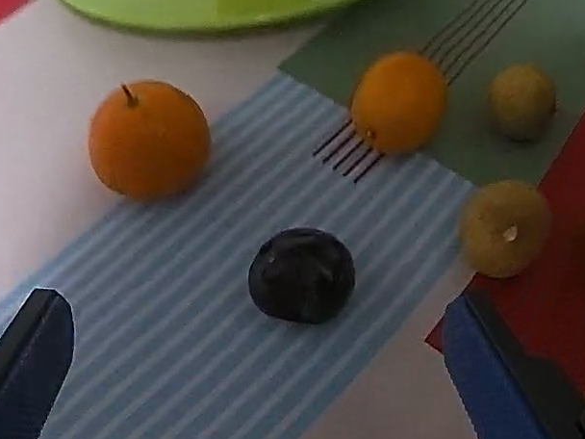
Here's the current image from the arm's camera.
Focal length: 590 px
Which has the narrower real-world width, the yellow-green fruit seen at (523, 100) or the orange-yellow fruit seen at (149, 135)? The yellow-green fruit.
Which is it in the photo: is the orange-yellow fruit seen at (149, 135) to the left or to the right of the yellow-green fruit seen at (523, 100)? Left.
